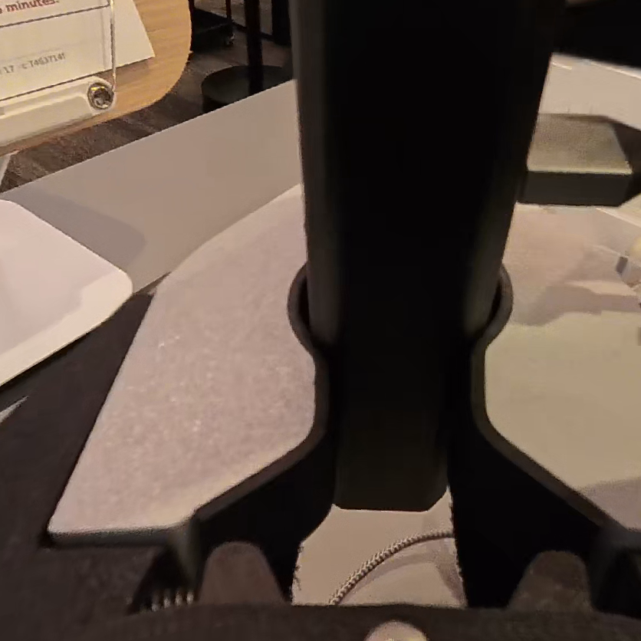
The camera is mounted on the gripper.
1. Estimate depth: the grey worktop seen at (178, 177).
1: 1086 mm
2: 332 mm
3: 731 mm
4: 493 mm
4
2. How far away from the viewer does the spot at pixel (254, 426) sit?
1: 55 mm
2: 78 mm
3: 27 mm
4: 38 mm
2
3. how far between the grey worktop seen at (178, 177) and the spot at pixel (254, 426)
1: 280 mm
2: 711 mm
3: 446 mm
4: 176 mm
3
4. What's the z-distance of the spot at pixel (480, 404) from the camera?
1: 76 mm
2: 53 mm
1
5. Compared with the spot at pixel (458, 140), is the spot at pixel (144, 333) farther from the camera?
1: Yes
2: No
1
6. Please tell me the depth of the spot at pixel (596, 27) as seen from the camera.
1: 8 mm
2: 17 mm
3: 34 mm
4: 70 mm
4
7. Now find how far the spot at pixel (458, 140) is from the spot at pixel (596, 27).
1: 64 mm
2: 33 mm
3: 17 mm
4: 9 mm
2
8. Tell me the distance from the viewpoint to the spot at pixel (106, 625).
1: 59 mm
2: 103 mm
1
